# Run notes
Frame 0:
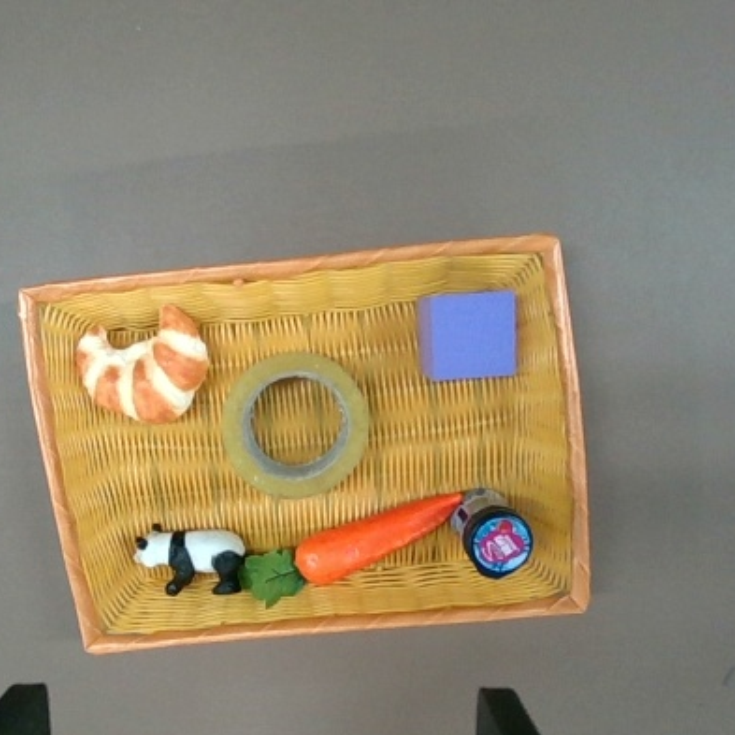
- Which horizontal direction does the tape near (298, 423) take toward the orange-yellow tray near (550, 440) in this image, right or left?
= right
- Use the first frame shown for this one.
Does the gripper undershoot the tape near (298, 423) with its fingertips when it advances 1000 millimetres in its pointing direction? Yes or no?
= no
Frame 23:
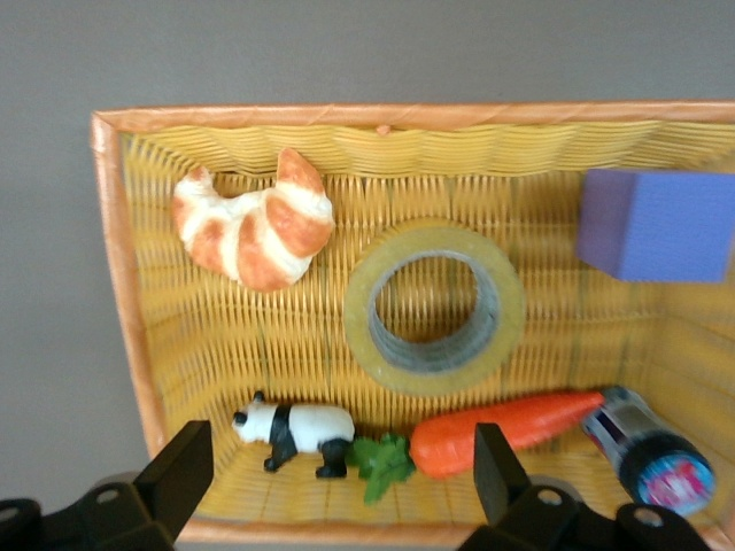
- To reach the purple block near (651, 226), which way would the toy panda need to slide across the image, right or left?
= right
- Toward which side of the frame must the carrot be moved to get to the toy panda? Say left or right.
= left
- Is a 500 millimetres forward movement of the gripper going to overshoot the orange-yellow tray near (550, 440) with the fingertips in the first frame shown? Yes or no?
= yes
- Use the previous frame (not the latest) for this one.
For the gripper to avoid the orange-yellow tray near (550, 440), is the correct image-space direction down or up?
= down
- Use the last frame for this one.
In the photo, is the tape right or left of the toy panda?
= right
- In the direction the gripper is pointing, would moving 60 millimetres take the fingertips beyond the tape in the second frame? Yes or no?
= no
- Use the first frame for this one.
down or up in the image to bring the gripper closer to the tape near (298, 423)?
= up
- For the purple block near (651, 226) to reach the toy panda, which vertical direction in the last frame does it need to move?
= down
